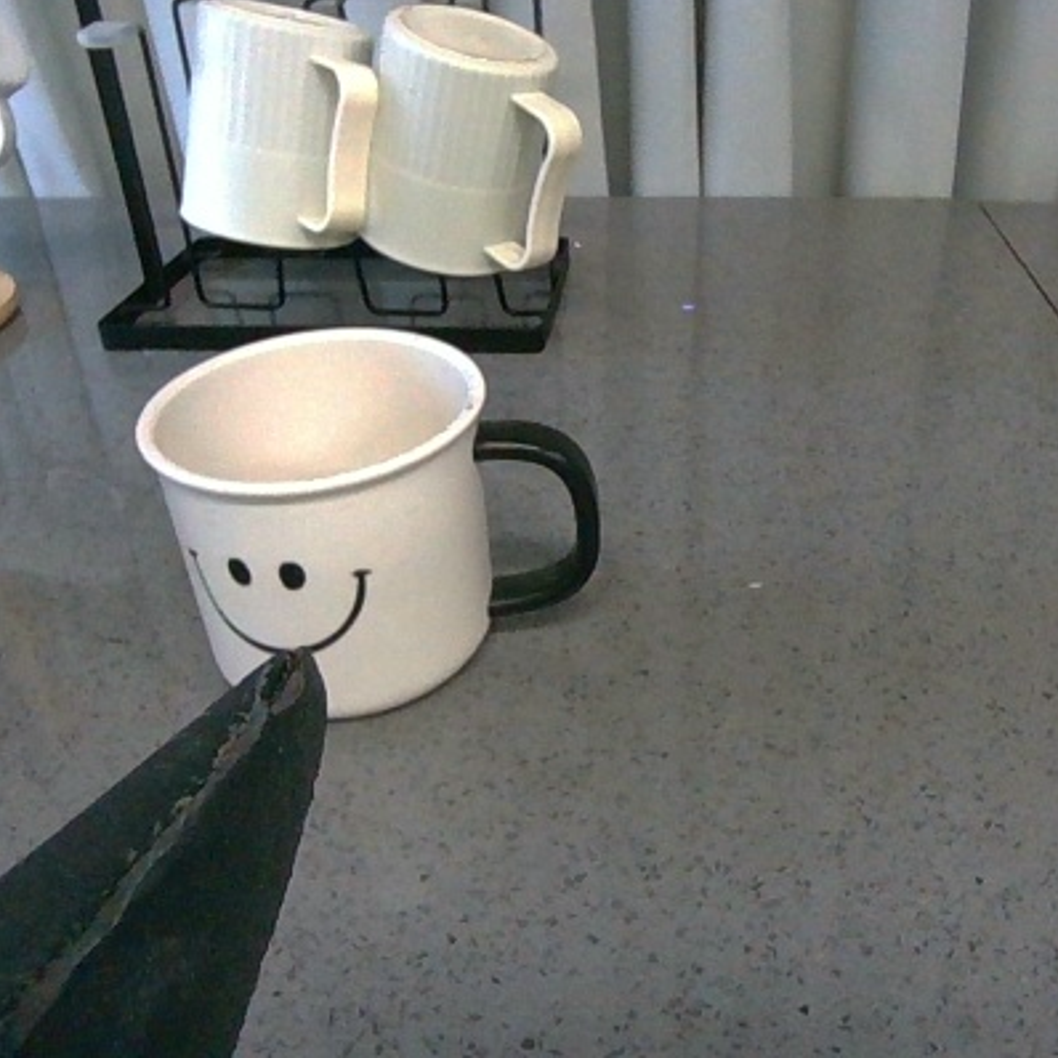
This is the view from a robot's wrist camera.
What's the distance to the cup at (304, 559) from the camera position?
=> approx. 0.275m
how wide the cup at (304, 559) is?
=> approx. 0.111m
